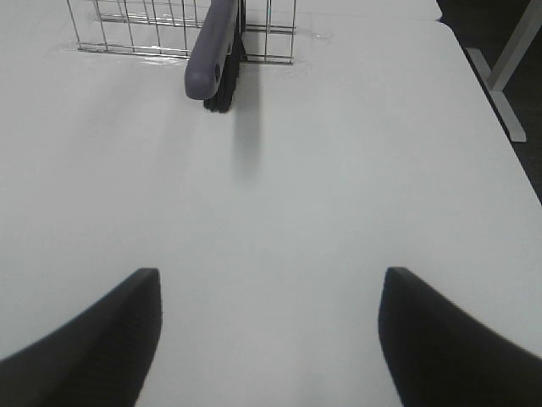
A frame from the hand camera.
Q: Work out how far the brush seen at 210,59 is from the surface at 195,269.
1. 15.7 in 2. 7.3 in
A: 2
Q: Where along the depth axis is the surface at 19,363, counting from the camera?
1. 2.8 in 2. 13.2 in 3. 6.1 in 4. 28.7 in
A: 1
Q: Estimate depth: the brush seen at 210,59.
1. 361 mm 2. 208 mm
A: 1
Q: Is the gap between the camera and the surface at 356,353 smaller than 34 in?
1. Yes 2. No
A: 1
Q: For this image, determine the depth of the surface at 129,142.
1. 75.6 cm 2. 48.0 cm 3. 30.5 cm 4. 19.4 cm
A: 2
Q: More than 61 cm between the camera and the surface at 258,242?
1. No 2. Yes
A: 1
